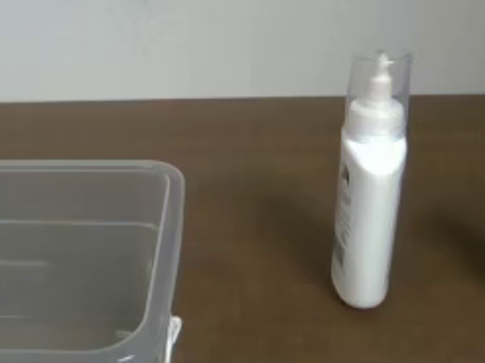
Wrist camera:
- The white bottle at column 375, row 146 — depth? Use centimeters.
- Around 31.0cm
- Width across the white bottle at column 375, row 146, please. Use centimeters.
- Around 2.9cm
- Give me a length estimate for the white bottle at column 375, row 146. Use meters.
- Around 0.136m
